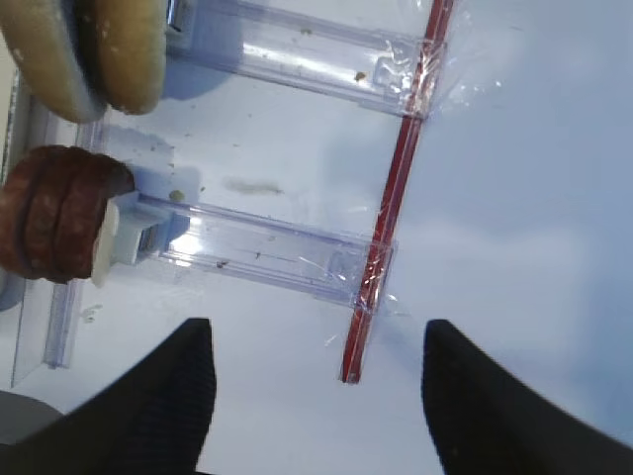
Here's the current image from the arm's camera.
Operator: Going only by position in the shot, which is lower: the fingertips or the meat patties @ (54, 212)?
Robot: The fingertips
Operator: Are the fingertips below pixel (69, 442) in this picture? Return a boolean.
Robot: False
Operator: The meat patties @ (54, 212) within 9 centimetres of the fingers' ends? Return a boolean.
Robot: False
